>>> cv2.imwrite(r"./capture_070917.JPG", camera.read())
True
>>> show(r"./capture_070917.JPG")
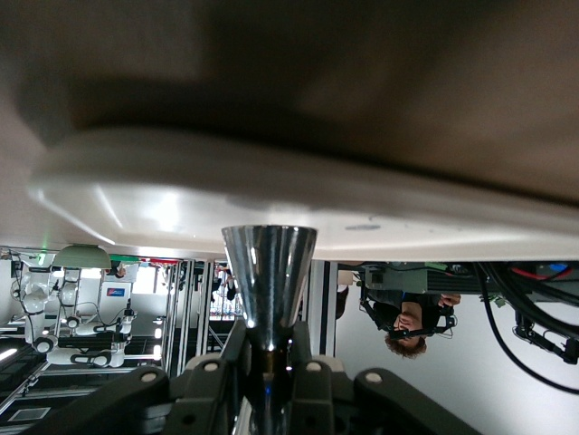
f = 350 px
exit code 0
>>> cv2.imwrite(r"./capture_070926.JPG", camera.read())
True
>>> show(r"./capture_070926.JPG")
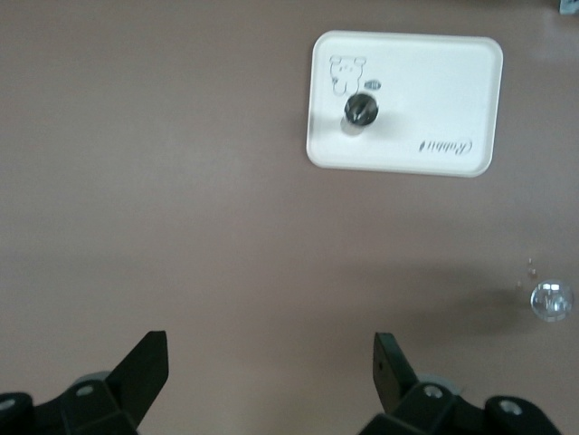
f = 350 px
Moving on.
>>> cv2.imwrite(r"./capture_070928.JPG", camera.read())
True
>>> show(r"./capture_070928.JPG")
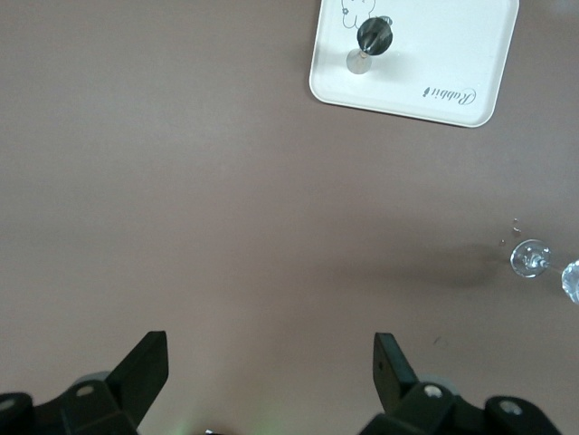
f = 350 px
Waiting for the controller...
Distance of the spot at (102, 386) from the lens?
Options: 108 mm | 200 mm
108 mm
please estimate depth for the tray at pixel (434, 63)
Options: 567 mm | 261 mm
567 mm
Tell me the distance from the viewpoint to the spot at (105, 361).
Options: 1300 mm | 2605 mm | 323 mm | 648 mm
648 mm
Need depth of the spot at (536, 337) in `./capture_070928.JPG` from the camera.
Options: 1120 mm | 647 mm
647 mm
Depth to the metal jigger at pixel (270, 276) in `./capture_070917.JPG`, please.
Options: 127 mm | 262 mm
127 mm
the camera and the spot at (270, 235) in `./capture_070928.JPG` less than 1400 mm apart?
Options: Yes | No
Yes
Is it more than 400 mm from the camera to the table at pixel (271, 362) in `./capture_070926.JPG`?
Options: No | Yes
Yes
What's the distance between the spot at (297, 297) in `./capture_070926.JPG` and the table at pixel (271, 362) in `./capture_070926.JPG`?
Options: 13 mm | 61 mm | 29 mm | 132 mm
132 mm
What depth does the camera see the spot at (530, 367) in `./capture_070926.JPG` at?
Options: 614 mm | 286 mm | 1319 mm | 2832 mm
614 mm
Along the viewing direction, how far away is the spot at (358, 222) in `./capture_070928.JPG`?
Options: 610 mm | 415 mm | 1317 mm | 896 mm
610 mm
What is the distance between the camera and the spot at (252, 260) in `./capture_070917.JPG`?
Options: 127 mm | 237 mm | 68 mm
127 mm
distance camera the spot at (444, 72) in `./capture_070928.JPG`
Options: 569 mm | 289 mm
569 mm
